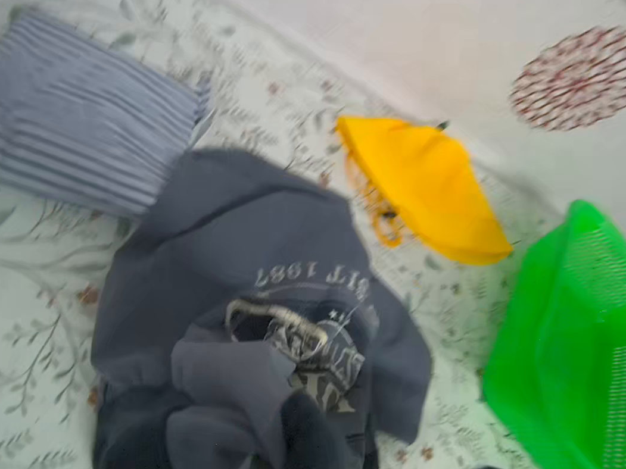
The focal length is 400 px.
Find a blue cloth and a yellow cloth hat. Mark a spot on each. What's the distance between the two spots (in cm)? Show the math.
Blue cloth: pixel (69, 121), depth ≈ 32.8 cm
Yellow cloth hat: pixel (415, 163), depth ≈ 54.8 cm
Offset in the image plane ≈ 34.9 cm
Depth offset = 54.8 - 32.8 = 22.0 cm
Distance = √(offset in the image plane² + depth offset²) = √(34.9² + 22.0²) = 41.3 cm
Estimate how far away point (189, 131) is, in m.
0.407
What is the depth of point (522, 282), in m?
0.547
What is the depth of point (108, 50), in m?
0.376
